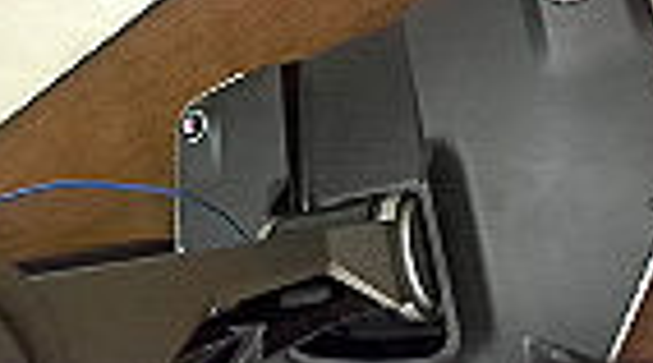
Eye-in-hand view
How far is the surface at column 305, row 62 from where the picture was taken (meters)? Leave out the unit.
0.627
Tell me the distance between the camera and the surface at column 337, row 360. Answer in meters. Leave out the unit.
0.445
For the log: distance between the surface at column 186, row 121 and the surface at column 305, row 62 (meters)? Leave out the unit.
0.213
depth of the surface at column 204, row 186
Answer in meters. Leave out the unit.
0.649
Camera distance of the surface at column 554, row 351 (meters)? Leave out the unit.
0.113
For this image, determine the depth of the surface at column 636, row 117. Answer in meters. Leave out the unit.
0.359
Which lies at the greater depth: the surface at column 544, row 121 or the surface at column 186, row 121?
surface at column 186, row 121
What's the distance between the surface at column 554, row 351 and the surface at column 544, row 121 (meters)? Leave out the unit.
0.338
